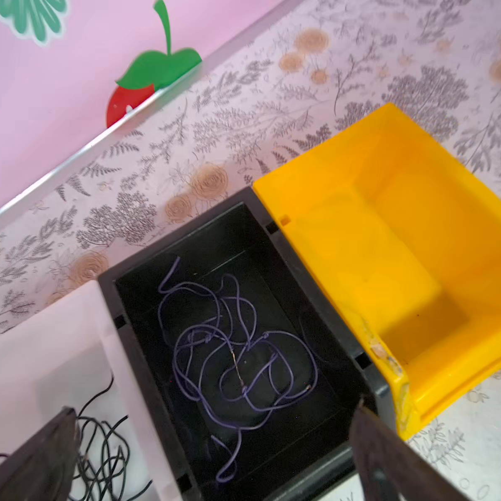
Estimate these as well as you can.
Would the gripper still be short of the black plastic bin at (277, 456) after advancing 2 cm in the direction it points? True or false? True
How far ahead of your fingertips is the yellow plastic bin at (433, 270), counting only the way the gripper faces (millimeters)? 129 mm
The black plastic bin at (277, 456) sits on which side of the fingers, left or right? Right
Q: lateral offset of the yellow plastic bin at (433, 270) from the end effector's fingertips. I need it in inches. 6.6 in right
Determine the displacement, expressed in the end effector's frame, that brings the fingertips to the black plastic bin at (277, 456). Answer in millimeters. 41 mm right / 118 mm down / 56 mm forward
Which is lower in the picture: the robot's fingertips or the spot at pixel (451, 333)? The robot's fingertips
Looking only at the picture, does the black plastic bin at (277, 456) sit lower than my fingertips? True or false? True
